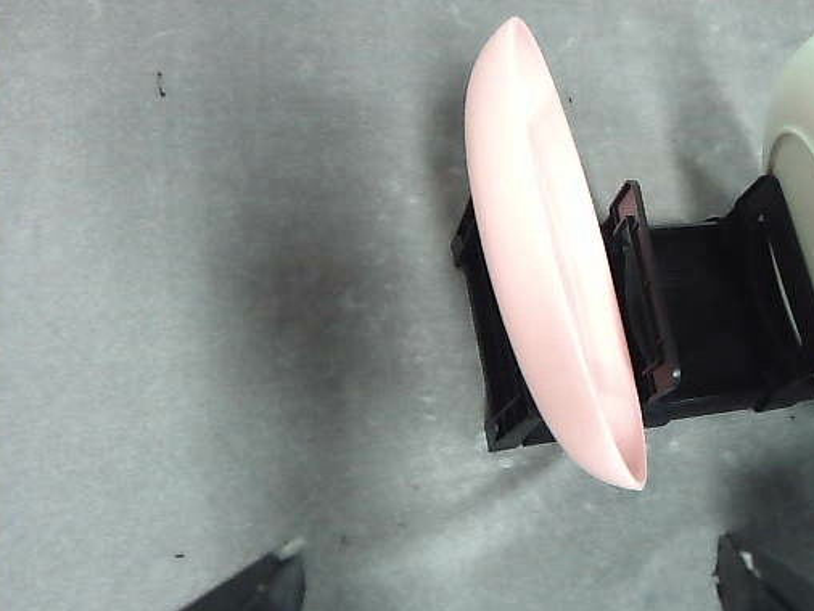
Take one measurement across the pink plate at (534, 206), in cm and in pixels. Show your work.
Real span ≈ 16.6 cm
Edges: (490, 37), (601, 478)
Span in pixels = √((601 - 490)² + (478 - 37)²) = 455 px
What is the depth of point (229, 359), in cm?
36.6
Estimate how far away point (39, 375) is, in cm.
34.3
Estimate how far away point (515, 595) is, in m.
0.367
